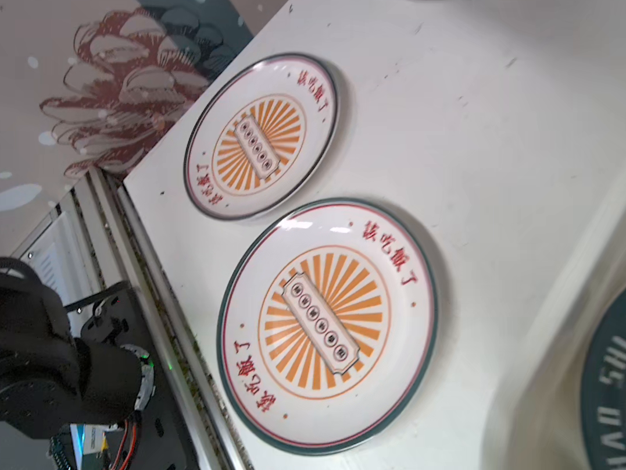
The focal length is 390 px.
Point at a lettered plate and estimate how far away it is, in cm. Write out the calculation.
Location: (329, 300)
Endpoints: (324, 453), (330, 200)
Size in pixels = sqrt((330 - 324)**2 + (453 - 200)**2) = 253 px
Physical size ~ 18.2 cm
Distance from the camera = focal length * physical size / size in pixels = 390 * 18.2 / 253 = 28.1 cm
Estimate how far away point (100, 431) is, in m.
0.354
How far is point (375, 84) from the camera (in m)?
0.363
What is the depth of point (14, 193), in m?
0.501
